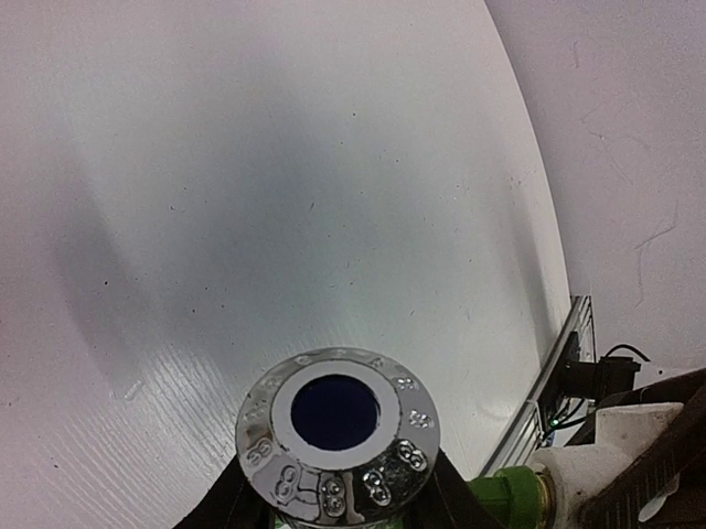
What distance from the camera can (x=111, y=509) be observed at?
149 mm

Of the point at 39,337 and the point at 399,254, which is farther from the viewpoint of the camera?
the point at 399,254

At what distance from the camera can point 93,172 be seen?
6.40 inches

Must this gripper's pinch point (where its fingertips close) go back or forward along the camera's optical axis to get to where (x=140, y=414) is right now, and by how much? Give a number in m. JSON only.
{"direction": "forward", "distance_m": 0.077}

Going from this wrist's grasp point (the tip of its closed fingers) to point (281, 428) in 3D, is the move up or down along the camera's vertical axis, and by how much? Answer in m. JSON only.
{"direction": "up", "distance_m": 0.021}

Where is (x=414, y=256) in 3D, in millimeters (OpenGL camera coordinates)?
(61, 1, -321)

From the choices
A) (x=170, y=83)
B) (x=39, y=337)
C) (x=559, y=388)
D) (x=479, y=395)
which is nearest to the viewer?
(x=39, y=337)

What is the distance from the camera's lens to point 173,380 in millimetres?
185

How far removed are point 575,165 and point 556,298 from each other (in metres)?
0.232

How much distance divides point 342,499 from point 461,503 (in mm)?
24

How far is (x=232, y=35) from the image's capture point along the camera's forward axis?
21.7 centimetres

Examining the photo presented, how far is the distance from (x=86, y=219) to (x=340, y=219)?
16.9 cm

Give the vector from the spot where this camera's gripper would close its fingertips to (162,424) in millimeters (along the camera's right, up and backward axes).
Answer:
(-101, -41, -84)

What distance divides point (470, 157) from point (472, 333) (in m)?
0.196

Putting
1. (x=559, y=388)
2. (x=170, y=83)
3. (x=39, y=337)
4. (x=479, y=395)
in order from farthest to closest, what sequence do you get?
(x=559, y=388) > (x=479, y=395) > (x=170, y=83) > (x=39, y=337)

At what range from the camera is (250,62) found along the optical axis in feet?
0.742

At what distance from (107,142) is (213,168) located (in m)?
0.065

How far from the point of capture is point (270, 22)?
237mm

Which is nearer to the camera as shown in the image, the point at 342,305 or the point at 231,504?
the point at 231,504

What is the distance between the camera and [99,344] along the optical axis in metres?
0.161

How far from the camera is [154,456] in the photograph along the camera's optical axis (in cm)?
17.2

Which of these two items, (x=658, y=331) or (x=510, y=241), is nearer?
(x=510, y=241)

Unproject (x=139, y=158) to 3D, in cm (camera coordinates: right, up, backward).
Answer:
(-11.1, 5.4, -18.0)

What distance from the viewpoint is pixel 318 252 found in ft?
0.838

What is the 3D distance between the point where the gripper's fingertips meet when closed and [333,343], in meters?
0.166

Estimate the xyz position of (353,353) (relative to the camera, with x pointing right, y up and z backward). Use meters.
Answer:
(0.002, -0.019, -0.074)

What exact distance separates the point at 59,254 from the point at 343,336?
19.1 cm
